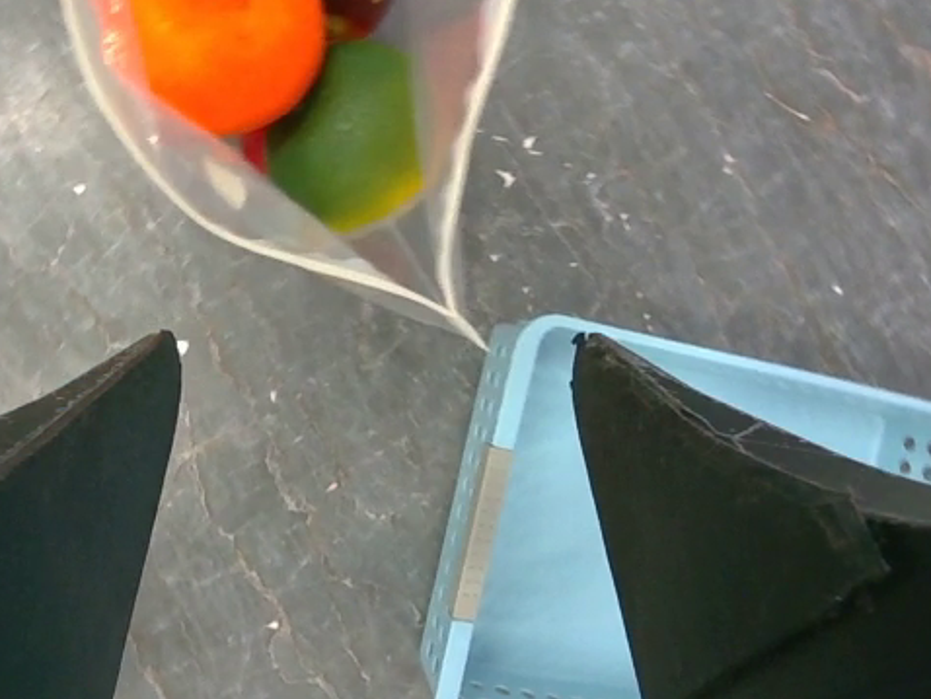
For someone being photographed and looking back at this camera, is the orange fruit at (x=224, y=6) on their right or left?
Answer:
Right
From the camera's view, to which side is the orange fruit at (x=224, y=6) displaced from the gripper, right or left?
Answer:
Left
